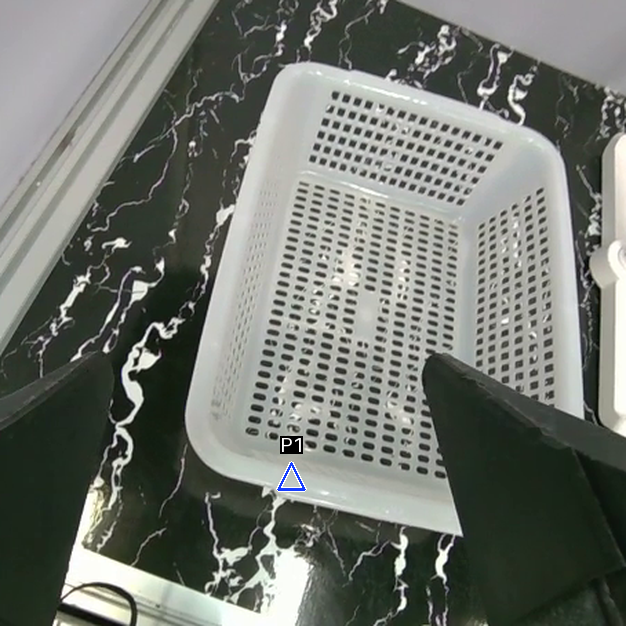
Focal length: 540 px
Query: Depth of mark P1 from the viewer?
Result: 31.5cm
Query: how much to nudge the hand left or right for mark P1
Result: Right 0.9cm
